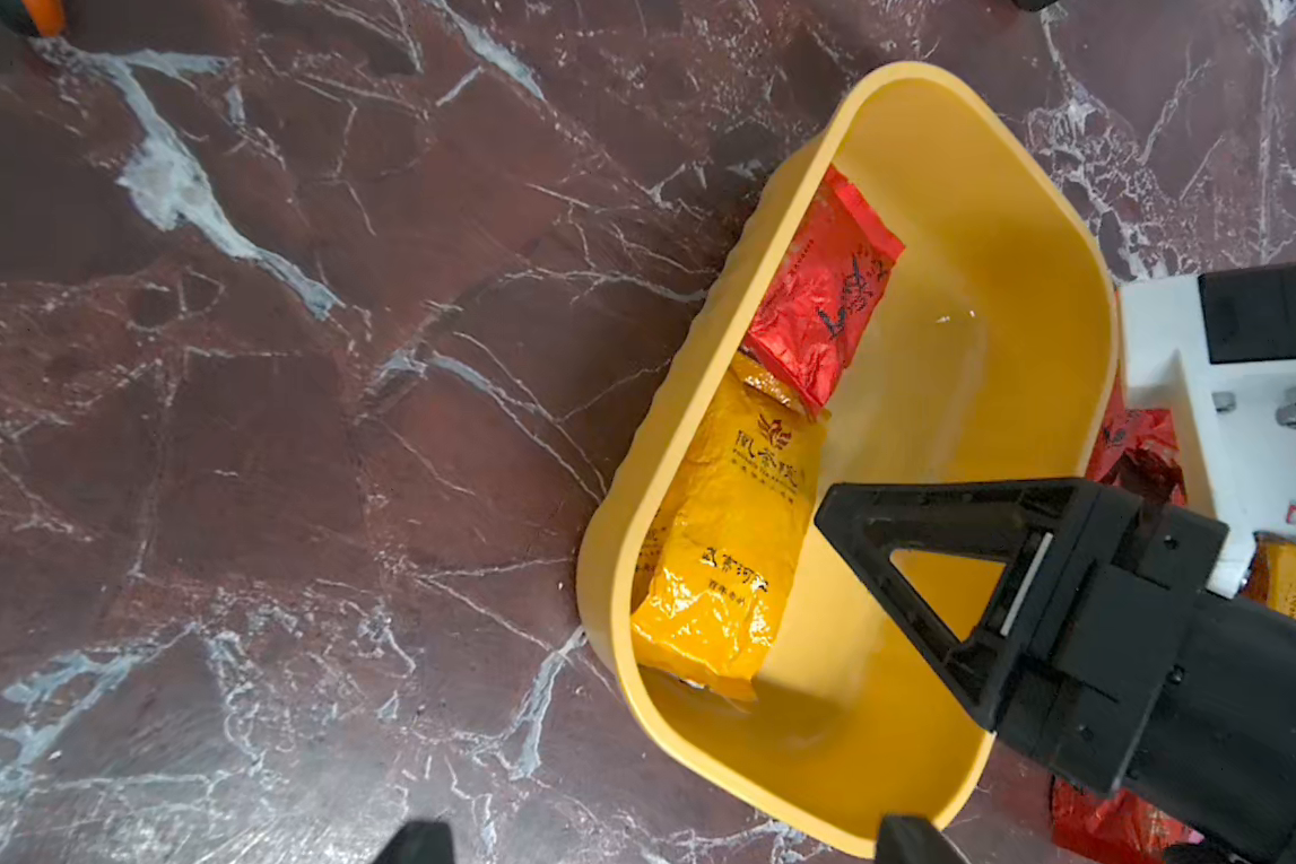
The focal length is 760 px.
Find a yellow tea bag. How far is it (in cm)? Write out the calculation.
Position in the image: (720, 547)
Edge pixels: (679, 676), (778, 399)
Size in the image = √((778 - 679)² + (676 - 399)²) = 294 px
Real size ≈ 10.0 cm
Distance = focal length × real size / size in the image = 760 × 10.0 / 294 = 25.9 cm
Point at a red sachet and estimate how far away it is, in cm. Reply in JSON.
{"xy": [818, 302], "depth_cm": 28.4}
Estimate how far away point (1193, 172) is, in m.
0.465
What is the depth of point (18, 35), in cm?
20.7
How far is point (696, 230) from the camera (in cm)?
30.3
